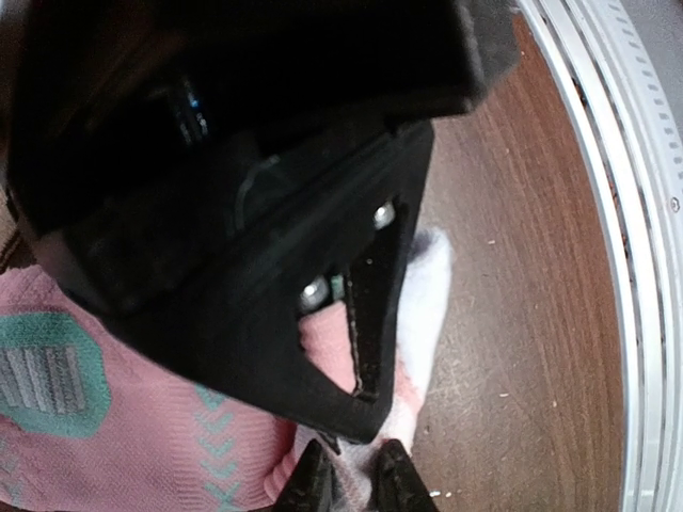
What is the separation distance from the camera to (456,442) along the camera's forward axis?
0.433 feet

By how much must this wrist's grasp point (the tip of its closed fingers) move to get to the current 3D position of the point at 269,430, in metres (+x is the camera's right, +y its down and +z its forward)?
(-0.027, 0.000, 0.013)

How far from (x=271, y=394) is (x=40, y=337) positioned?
0.327 ft

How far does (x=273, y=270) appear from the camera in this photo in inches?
1.63

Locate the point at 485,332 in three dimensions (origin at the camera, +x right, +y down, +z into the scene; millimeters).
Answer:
(54, 26, 136)

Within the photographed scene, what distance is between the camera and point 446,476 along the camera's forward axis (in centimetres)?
13.1

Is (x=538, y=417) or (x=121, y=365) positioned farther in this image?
(x=538, y=417)

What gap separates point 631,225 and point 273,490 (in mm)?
215

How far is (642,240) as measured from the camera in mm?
162

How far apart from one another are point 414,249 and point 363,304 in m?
0.045

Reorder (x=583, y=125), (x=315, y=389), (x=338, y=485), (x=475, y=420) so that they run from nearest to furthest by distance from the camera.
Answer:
(x=315, y=389) < (x=338, y=485) < (x=475, y=420) < (x=583, y=125)

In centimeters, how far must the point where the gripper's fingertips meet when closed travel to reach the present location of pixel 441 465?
6.0

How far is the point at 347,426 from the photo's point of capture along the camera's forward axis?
0.076m

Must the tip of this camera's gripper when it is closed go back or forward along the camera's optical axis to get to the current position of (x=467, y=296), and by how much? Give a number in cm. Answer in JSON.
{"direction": "forward", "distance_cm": 4.1}

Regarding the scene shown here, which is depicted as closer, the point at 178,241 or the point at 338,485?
the point at 178,241

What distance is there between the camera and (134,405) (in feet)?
0.322

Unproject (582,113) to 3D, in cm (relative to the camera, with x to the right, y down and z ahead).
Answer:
(12.5, -8.2, 15.4)

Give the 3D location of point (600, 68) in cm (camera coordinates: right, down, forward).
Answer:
(15.2, -12.1, 16.0)

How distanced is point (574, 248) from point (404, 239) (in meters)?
0.119

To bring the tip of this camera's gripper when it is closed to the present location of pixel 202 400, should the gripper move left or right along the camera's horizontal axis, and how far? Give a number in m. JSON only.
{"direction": "left", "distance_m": 0.048}

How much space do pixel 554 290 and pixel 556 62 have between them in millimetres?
124

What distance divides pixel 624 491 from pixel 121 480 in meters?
0.284

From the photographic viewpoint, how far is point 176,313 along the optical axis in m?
0.033

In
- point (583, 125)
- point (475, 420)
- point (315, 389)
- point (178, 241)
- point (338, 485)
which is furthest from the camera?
point (583, 125)

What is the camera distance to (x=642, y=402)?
16.1 cm

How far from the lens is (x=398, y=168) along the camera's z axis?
6.2 cm

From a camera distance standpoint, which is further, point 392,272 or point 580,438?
point 580,438
